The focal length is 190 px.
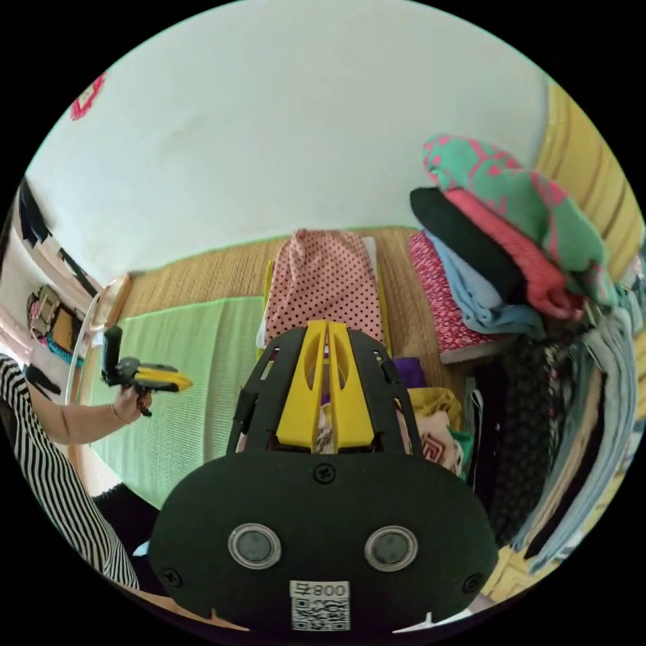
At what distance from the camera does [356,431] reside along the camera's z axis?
63 mm

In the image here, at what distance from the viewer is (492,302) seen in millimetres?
245

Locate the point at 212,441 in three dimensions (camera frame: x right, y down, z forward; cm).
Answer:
(-23.3, 23.0, 30.8)

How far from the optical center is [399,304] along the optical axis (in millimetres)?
409

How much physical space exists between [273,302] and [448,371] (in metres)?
0.37

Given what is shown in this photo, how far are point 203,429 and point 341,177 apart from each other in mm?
680

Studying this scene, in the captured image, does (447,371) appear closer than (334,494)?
No

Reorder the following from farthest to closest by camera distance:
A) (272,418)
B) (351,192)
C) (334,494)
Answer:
(351,192), (272,418), (334,494)

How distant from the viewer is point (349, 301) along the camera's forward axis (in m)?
0.38

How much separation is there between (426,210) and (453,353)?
303 mm

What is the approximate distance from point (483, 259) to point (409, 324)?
199 mm

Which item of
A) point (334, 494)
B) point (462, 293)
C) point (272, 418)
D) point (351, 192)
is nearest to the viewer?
point (334, 494)

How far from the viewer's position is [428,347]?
35.9 cm

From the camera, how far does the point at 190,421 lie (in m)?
0.33

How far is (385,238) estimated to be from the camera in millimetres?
506

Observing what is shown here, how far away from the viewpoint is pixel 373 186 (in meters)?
0.42

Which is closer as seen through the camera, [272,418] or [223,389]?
[272,418]

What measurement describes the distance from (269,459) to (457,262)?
41.0cm

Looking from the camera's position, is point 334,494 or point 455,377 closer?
point 334,494

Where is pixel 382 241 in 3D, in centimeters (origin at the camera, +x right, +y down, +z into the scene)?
(16.1, -25.1, 50.0)

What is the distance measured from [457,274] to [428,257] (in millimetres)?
82

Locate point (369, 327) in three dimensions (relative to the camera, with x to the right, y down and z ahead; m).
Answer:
(0.080, -0.004, 0.354)

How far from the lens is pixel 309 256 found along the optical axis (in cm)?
40.5
